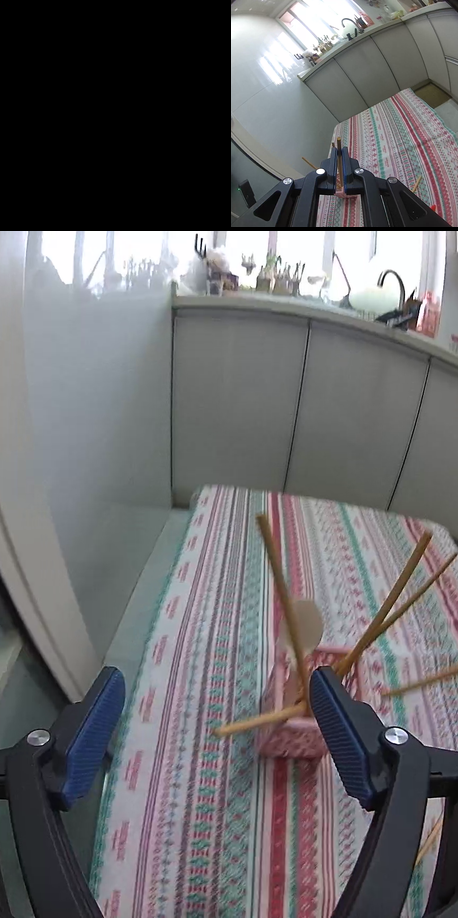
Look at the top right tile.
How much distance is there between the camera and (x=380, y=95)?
1.08 m

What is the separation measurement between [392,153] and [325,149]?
65.0cm

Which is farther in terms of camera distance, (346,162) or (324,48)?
(324,48)

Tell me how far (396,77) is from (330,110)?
2.656 ft

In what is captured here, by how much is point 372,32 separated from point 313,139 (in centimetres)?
106.3

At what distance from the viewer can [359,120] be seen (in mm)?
676

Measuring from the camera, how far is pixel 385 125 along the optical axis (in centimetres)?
51.4

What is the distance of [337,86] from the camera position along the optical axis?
1076mm

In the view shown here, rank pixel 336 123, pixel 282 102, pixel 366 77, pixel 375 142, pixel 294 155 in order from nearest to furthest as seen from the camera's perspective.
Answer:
pixel 375 142 < pixel 294 155 < pixel 282 102 < pixel 366 77 < pixel 336 123

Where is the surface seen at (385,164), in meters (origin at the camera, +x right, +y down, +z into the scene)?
(0.156, 0.188, 0.348)

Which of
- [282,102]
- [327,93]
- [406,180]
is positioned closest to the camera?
[406,180]

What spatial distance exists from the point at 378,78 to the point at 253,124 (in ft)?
3.53

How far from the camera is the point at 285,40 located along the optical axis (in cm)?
109.6

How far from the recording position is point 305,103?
3.082 ft

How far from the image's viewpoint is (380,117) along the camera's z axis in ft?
1.92

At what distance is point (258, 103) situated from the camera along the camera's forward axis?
20.33 inches

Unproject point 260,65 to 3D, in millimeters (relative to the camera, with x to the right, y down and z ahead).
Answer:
(-670, -410, 619)

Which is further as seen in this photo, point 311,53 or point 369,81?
point 311,53

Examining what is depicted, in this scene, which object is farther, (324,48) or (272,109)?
(324,48)

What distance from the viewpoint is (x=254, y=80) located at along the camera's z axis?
53.2cm

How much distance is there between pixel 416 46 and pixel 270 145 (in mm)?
1446

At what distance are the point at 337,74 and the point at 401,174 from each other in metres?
0.96

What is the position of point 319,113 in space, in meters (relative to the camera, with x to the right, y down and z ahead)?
(-0.248, 0.005, 1.058)
